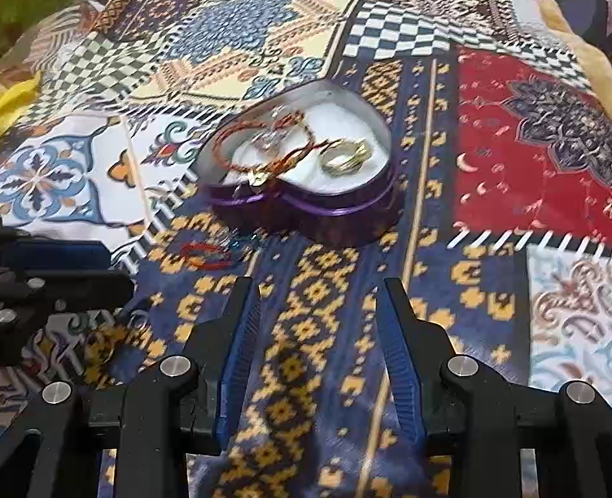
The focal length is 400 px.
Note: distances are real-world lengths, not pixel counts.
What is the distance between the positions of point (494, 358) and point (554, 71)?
1.078 ft

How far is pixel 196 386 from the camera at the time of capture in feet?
0.259

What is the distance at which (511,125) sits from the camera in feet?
0.675

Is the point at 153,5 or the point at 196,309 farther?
the point at 153,5

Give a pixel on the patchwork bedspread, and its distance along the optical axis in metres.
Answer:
(552, 165), 0.183 metres

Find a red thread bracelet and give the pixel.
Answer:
[205, 255]

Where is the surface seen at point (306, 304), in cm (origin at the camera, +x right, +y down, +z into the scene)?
(0.0, 2.4, 16.8)

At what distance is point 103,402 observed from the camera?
0.073 metres

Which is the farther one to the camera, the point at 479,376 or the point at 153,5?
the point at 153,5

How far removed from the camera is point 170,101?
28.0 centimetres

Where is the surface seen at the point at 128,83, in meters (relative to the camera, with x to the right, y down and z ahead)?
(-0.163, -0.145, 0.315)

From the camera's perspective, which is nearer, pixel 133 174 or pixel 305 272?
pixel 305 272

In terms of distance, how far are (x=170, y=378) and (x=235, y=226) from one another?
12.8 cm

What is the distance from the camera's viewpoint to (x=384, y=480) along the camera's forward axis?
119 millimetres

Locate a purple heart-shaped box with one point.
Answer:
(325,210)

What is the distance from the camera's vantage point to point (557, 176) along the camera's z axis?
0.179 meters

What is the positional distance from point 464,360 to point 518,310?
7.7 centimetres

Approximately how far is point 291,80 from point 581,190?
0.210 m

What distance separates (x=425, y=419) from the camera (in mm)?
71

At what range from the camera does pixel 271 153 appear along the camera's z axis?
0.199 m
